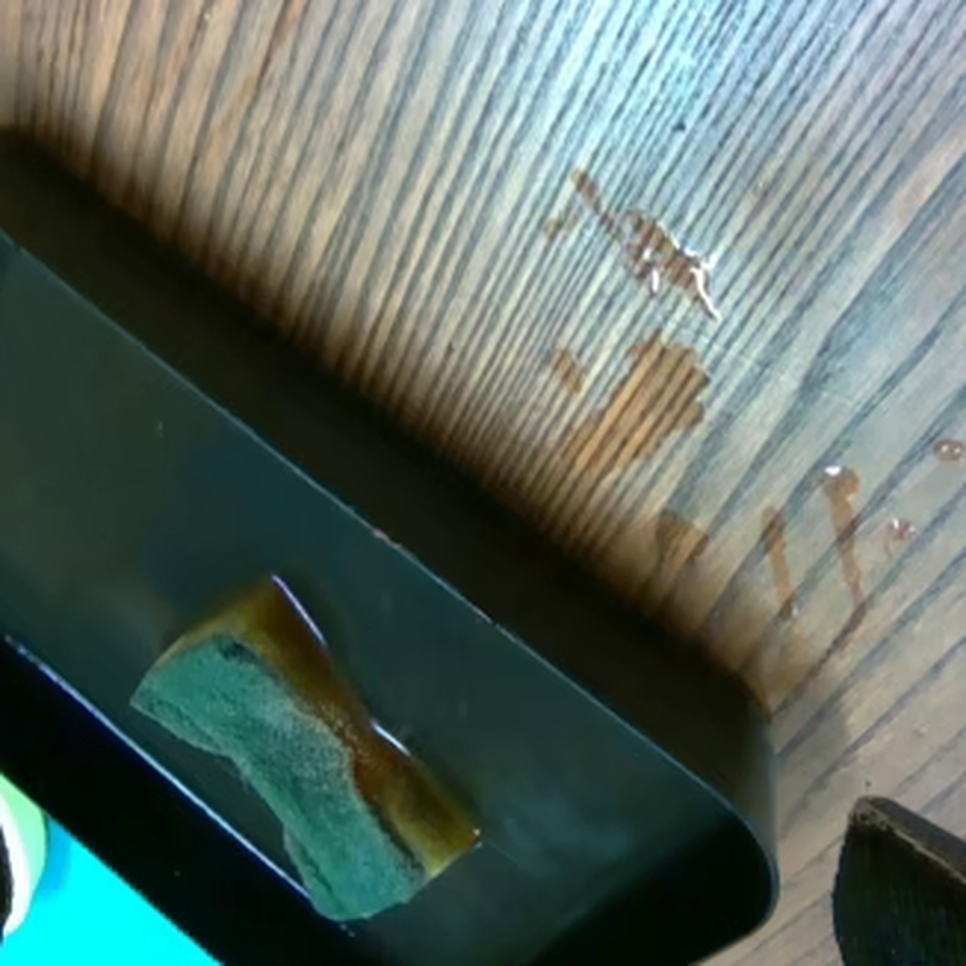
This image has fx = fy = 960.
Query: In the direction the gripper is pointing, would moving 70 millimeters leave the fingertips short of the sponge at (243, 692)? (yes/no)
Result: yes
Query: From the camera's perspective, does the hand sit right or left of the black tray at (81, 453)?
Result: right
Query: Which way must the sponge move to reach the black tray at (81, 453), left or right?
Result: left
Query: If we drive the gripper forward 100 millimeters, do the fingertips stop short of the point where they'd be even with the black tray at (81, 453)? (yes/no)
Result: yes
